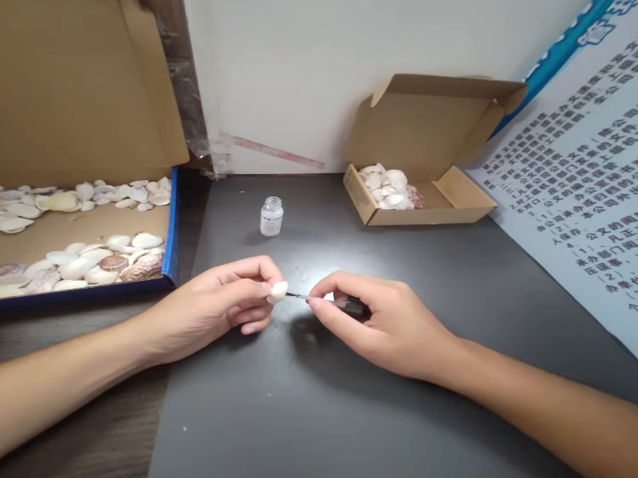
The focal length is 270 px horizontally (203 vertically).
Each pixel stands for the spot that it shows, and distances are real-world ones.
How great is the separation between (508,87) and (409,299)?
337 millimetres

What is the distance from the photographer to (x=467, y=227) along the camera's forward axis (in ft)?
1.33

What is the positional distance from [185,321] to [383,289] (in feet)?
0.46

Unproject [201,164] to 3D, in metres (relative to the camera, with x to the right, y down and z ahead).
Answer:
(-0.173, -0.145, 0.372)

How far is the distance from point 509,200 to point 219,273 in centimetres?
40.4

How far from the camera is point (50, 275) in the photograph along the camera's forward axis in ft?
0.77

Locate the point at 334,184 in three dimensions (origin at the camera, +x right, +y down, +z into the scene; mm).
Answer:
(24, -117, 429)

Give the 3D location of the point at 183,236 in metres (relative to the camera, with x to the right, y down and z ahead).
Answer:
(-0.160, -0.004, 0.301)

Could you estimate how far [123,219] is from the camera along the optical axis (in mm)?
300

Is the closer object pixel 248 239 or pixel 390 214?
pixel 248 239

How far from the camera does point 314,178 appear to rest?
17.07 inches

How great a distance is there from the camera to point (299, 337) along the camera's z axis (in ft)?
0.80

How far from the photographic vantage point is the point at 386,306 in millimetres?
201

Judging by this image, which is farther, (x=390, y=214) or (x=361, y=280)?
(x=390, y=214)

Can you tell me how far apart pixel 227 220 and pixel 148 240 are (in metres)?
0.09

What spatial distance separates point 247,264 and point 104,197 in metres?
0.25

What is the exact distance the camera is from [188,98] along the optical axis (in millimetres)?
267

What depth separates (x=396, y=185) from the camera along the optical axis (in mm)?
323

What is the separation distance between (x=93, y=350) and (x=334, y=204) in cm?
32.4

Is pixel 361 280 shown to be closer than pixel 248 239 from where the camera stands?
Yes

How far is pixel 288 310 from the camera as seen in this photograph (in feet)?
0.86
